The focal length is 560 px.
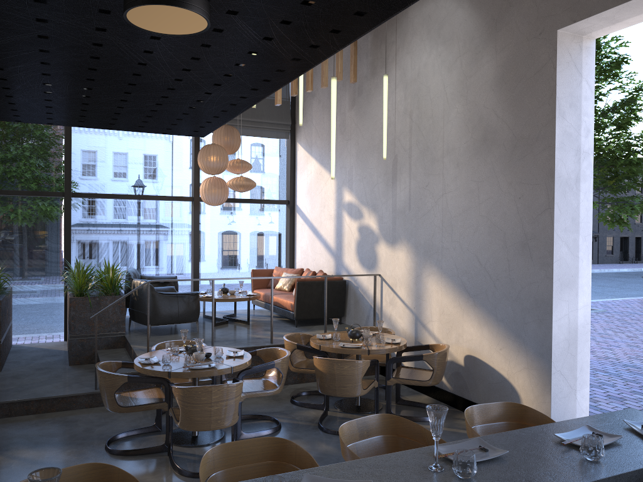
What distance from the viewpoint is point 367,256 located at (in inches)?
320

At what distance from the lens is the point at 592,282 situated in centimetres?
2511

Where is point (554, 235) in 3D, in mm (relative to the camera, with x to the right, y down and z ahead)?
(2120, -49, 5062)

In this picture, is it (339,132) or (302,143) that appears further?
(302,143)

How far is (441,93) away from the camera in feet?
21.5

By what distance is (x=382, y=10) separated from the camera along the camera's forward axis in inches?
32.9

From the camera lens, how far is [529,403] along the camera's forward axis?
5.32 meters

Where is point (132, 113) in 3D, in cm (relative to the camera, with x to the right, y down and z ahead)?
(-54, -36, 159)

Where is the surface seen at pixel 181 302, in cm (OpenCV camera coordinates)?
(-192, 84, 762)

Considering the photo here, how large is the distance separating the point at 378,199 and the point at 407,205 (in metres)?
0.73

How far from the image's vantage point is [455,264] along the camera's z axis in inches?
248

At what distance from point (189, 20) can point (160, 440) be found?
16.7ft

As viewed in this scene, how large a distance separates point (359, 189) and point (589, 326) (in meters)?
3.96

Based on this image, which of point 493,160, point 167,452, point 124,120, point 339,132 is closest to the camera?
point 124,120

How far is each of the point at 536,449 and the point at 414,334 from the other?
4.80 m

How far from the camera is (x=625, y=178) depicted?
48.1 feet

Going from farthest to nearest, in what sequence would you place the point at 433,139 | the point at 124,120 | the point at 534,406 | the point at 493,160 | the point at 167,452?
1. the point at 433,139
2. the point at 493,160
3. the point at 534,406
4. the point at 167,452
5. the point at 124,120

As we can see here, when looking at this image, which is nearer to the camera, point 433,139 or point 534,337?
point 534,337

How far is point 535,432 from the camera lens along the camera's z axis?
8.00 feet

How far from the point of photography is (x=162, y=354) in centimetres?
545

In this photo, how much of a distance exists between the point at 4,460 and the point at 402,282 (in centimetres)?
473

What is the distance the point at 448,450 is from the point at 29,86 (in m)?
1.91

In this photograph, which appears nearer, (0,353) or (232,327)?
(0,353)
